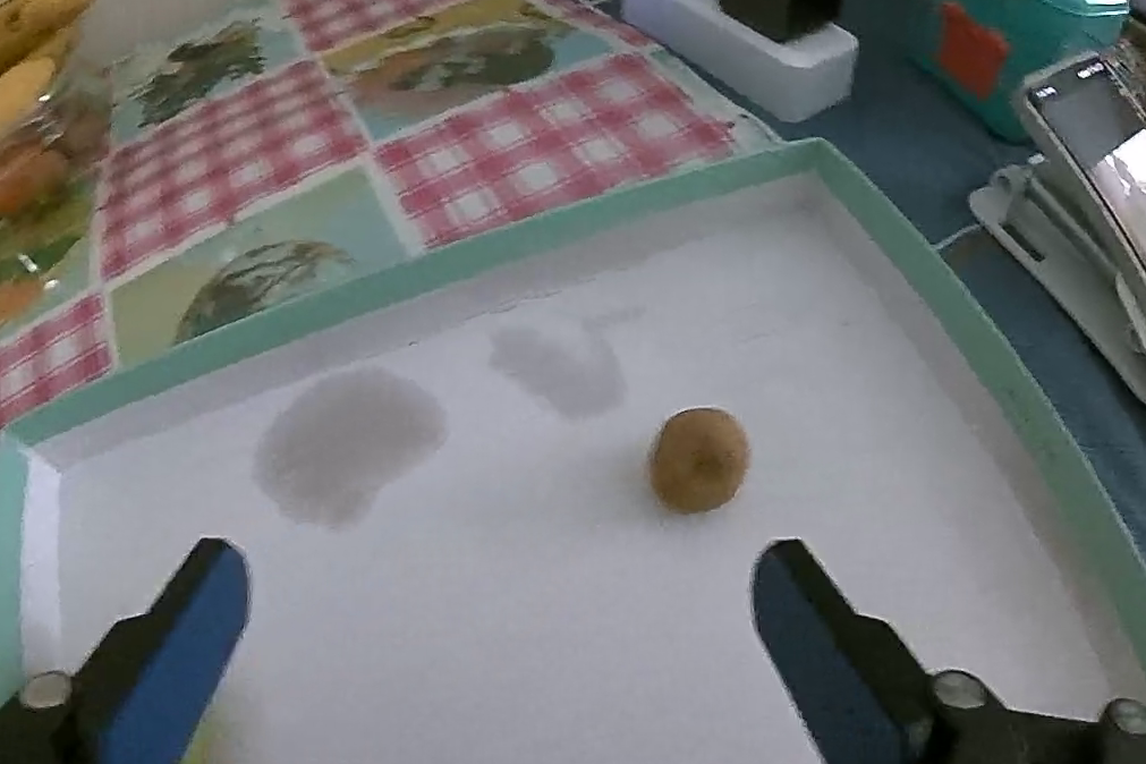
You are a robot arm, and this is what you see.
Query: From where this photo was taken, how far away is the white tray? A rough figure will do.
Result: 16 cm
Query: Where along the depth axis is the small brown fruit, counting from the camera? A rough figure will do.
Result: 16 cm
